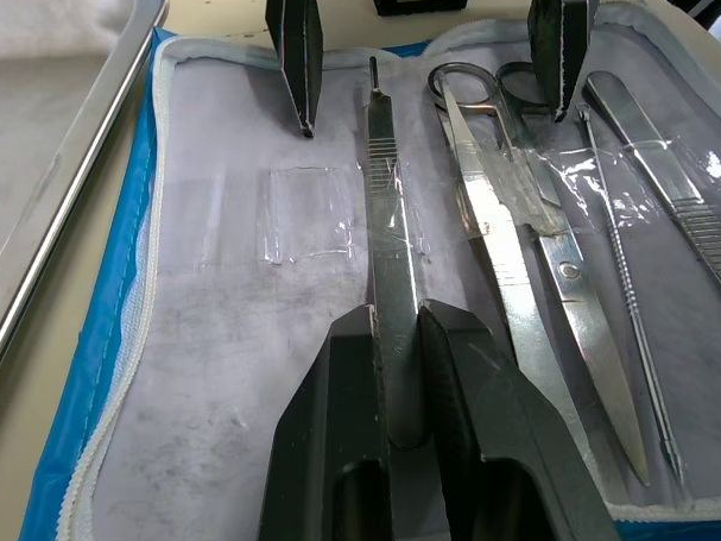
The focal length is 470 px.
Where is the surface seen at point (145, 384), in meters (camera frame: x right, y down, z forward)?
(-0.046, 0.024, 0.099)

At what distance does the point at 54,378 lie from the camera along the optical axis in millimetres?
116

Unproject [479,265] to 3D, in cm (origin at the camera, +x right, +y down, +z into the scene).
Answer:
(2.8, -0.1, 11.1)

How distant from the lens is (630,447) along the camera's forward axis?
0.284ft

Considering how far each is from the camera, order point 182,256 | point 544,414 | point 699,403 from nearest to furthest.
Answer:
point 544,414, point 699,403, point 182,256

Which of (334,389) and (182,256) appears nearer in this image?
(334,389)

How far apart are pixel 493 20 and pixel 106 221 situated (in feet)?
0.480

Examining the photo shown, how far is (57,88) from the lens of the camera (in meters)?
0.177

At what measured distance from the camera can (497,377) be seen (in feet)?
0.231

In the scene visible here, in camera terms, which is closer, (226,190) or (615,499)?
(615,499)

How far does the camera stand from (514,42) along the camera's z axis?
0.164 m

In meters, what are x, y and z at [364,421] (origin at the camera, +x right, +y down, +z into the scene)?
(0.000, 0.020, 0.063)

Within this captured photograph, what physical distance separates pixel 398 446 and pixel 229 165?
0.091m

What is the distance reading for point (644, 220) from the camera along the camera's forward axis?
11.5cm

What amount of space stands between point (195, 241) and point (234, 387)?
1.65 inches

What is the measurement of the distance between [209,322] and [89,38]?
0.149 m

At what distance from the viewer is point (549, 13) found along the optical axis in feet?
0.465

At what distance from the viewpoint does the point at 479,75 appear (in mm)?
152

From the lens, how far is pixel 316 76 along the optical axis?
0.485ft

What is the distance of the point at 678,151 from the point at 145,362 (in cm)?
14.6

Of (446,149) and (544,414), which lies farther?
(446,149)

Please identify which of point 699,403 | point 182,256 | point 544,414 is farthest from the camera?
point 182,256

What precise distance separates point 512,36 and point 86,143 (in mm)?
145
